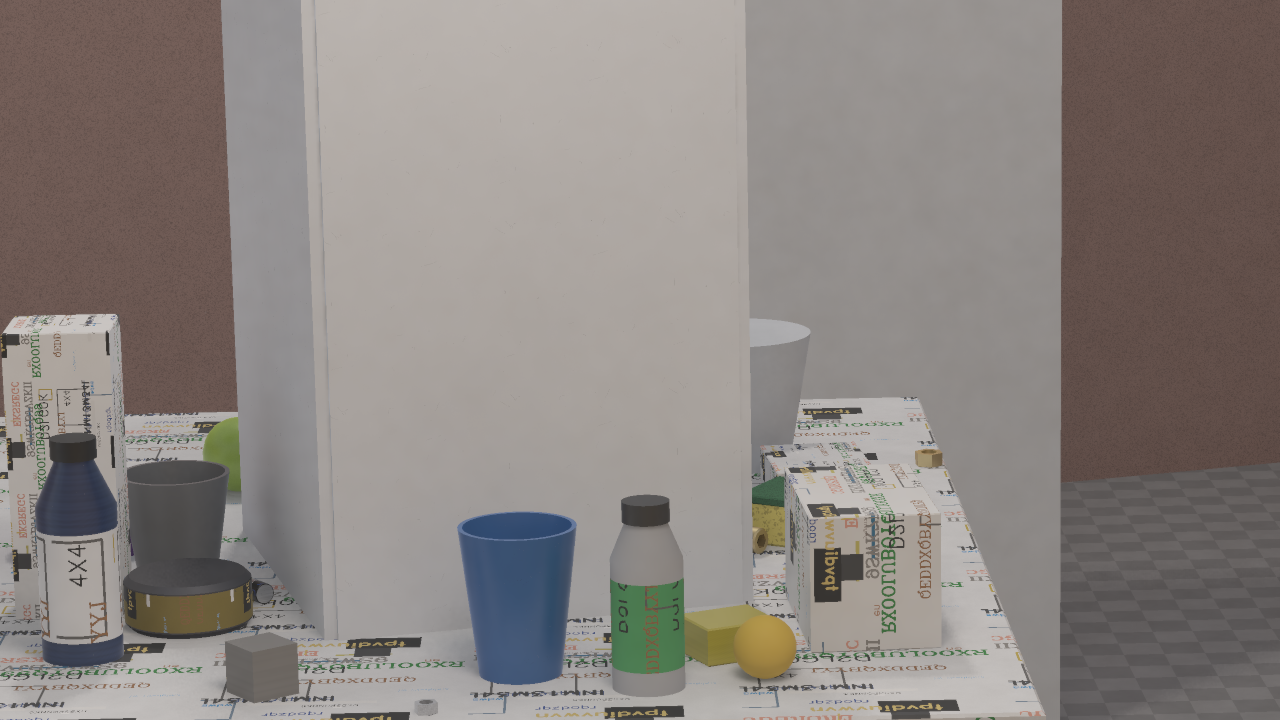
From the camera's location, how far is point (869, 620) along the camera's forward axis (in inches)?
96.42

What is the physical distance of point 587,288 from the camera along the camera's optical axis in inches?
98.49

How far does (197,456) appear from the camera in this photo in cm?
303.5

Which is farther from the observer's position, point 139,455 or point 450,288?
point 139,455

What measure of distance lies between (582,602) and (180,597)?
265mm

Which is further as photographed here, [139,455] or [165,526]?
[139,455]

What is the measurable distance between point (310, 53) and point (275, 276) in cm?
21.2

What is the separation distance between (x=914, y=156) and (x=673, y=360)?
2.063m

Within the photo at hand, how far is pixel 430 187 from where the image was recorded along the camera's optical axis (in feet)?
8.071

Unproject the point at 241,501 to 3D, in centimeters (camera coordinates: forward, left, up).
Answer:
(288.4, 30.0, -10.7)

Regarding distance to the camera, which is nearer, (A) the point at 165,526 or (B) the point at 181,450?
(A) the point at 165,526

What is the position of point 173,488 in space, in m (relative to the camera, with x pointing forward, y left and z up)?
(2.611, 0.318, -0.088)

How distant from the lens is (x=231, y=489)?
290.5 centimetres

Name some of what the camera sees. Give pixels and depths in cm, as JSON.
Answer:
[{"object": "box", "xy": [862, 558], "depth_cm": 244.0}, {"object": "bottle", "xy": [647, 601], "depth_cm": 235.0}]

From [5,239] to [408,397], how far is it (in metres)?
3.069

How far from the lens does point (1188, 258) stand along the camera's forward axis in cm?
600.1

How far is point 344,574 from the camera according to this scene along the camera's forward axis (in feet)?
8.182

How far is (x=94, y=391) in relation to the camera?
253.5 cm
